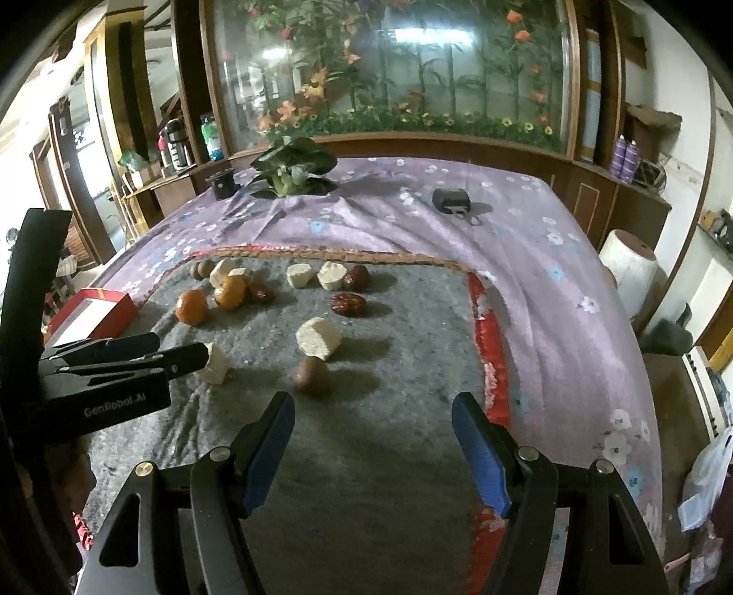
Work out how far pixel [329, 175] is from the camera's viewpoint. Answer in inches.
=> 21.6 inches
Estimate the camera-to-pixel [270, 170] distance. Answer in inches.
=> 16.5 inches
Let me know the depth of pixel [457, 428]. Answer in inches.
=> 4.1 inches
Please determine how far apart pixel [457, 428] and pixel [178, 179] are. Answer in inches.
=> 71.8 inches
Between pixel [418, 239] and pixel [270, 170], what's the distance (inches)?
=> 12.1 inches
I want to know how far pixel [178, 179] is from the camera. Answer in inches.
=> 47.3 inches
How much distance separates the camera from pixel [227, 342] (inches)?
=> 8.8 inches
